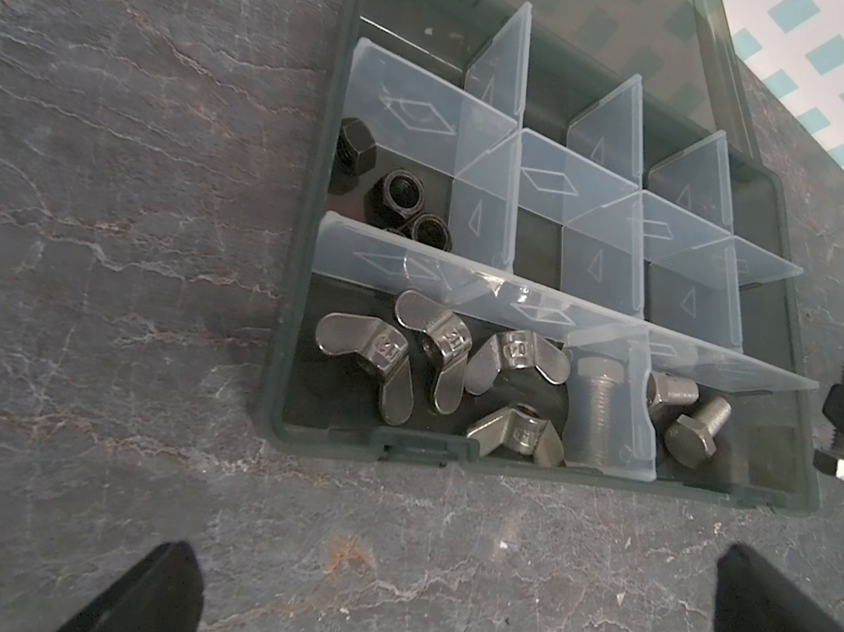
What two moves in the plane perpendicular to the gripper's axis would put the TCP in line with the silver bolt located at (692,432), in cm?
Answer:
Right 13.4 cm; down 11.0 cm
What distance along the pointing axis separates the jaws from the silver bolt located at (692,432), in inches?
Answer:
6.1 in
